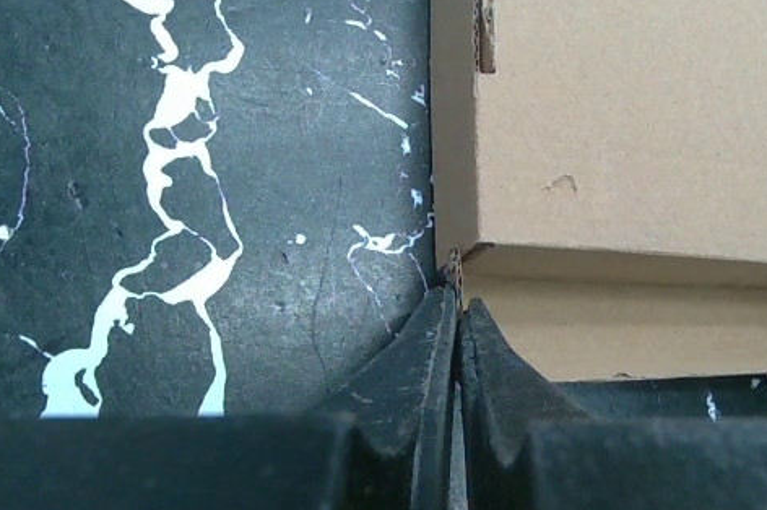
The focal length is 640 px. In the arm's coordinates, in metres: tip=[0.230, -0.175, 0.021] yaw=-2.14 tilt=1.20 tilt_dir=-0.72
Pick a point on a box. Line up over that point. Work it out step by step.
Box: pixel (715, 69)
Where the gripper would land: (440, 320)
Gap right in the picture: about 0.064 m
Gap up in the picture: about 0.066 m
Picture right, in the arm's axes = (cos(yaw), sin(yaw)) = (cos(-2.14), sin(-2.14)) = (-0.539, -0.842)
Picture up, in the arm's axes = (-sin(yaw), cos(yaw)) = (0.842, -0.539)
Move = gap right * picture right + gap up * picture up = 0.064 * (-0.539, -0.842) + 0.066 * (0.842, -0.539) = (0.021, -0.089) m
New position = tip + move = (0.230, -0.175) + (0.021, -0.089) = (0.251, -0.264) m
Distance to move = sqrt(0.021^2 + (-0.089)^2) = 0.091 m
Lined up already (within 0.02 m)? 0.091 >= 0.02, so no
